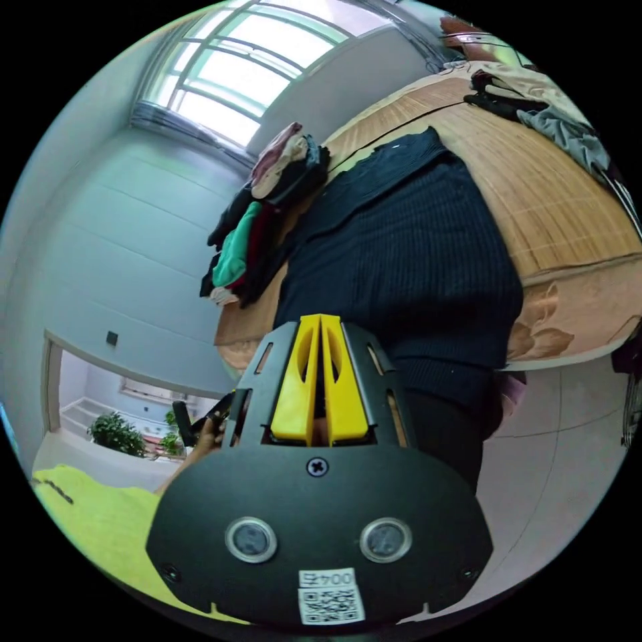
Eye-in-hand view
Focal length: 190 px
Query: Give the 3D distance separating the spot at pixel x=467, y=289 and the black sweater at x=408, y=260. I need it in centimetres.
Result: around 9 cm
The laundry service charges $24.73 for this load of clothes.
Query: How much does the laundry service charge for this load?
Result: The laundry service charges $24.73 for this load.
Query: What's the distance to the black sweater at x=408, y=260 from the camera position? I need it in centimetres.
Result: around 23 cm
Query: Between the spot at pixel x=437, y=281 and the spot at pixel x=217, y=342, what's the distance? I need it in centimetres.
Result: around 101 cm
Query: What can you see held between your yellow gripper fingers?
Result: Nothing that can be seen
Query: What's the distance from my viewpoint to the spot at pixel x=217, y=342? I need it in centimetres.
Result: around 90 cm
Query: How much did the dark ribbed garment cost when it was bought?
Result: Can't tell from the photo
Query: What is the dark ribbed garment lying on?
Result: A light-brown, wood-toned surface
